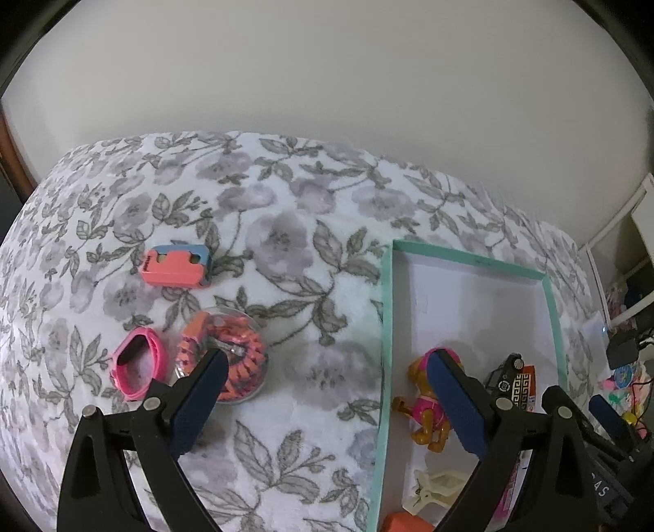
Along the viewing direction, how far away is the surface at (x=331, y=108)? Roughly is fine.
301 millimetres
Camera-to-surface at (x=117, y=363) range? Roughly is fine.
152 millimetres
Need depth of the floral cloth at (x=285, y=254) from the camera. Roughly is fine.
236 millimetres
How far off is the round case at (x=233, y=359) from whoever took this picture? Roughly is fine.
156 millimetres
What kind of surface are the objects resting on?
A grey-and-white floral cloth
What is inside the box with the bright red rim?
The box's rim is mint green, not red, and it holds an orange toy figure and a small black toy car, among other things.
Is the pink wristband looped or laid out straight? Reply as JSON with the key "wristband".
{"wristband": "looped"}
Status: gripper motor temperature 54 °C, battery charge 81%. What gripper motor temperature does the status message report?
54 °C
